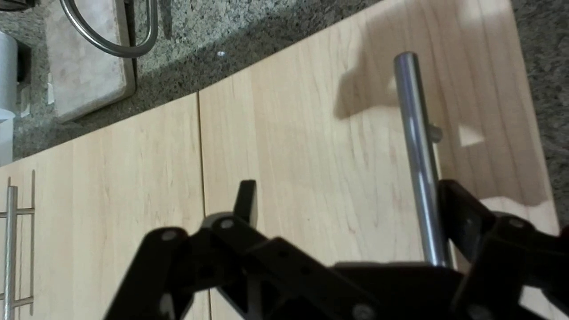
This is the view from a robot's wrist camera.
Need the closer of point (x=33, y=196) and the handle at pixel (x=417, y=133) to the camera. Answer in JSON.
Answer: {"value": "handle at pixel (x=417, y=133)"}
Need the closer of point (x=21, y=18) and point (x=293, y=242) to the camera. Answer in JSON.
Answer: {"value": "point (x=293, y=242)"}
Need the closer of point (x=134, y=29) and point (x=407, y=228) to the camera. Answer in JSON.
Answer: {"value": "point (x=407, y=228)"}
Need the closer of point (x=52, y=181) and point (x=40, y=40) to the camera. Answer in JSON.
Answer: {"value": "point (x=52, y=181)"}
